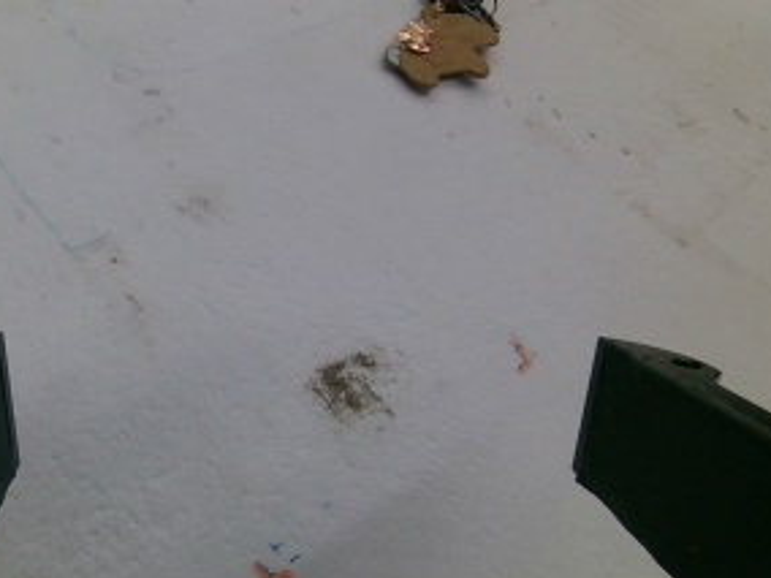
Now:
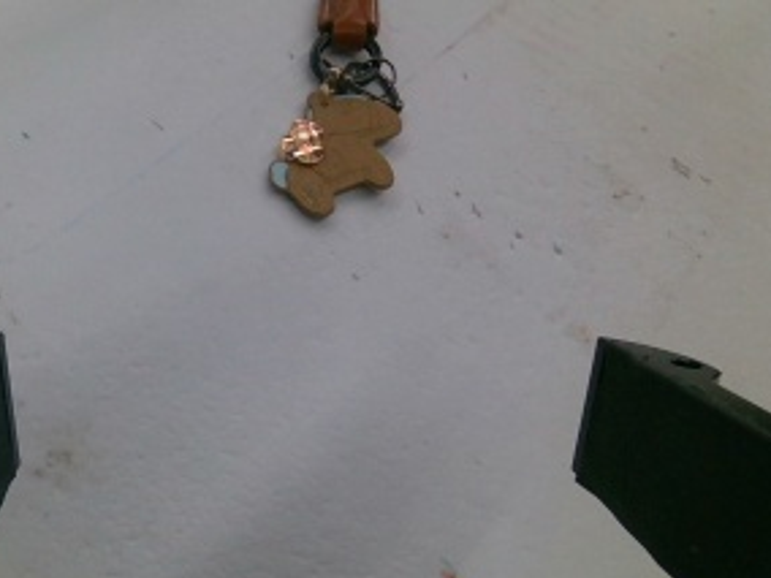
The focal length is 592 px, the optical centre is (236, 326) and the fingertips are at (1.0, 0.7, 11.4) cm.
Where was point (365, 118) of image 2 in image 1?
[467, 31]
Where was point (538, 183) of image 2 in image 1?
[612, 104]
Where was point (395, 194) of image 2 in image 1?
[488, 88]
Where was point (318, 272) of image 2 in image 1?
[420, 127]
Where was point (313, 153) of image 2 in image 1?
[423, 44]
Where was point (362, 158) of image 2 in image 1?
[464, 56]
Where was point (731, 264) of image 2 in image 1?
out of view
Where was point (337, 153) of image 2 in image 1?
[443, 49]
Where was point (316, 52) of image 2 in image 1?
out of view
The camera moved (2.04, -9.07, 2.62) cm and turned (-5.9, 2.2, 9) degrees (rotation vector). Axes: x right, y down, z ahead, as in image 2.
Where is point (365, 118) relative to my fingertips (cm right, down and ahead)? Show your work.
In image 1: (467, 31)
Lens distortion: small
With the camera's turn undone = (467, 31) rotated by (5.9, -2.2, -9) degrees = (399, -78)
Parallax in y = -78 - 118 = -196 px
Pixels from centre = -78 - 326 = -404 px
Depth = (focal length * move down - pixels from centre * move ahead) / parallax = (592 * (-9.07) - (-404) * 2.62) / (-196) = (-5369.44 - (-1058.48)) / (-196) = -4310.96 / (-196) = 22.0 cm
Right of the camera = (x - centre x) * depth / focal length = (365 - 236) * 22.0 / 592 = 4.8 cm
Down from the camera = (y - centre y) * depth / focal length = (118 - 326) * 22.0 / 592 = -7.7 cm
Offset = (right, down, depth) - fingertips = (4.8, -7.7, 22.0) - (1.0, 0.7, 11.4) = (3.8, -8.4, 10.6) cm
Would the fingertips close on that exact spot? no
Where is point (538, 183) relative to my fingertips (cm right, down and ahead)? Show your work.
In image 1: (612, 104)
Lens distortion: small
With the camera's turn undone = (612, 104) rotated by (5.9, -2.2, -9) degrees = (554, -19)
Parallax in y = -19 - 183 = -202 px
Pixels from centre = -19 - 326 = -345 px
Depth = (focal length * move down - pixels from centre * move ahead) / parallax = (592 * (-9.07) - (-345) * 2.62) / (-202) = (-5369.44 - (-903.9)) / (-202) = -4465.54 / (-202) = 22.1 cm
Right of the camera = (x - centre x) * depth / focal length = (538 - 236) * 22.1 / 592 = 11.3 cm
Down from the camera = (y - centre y) * depth / focal length = (183 - 326) * 22.1 / 592 = -5.3 cm
Offset = (right, down, depth) - fingertips = (11.3, -5.3, 22.1) - (1.0, 0.7, 11.4) = (10.3, -6.0, 10.7) cm
Would the fingertips close on that exact spot? no
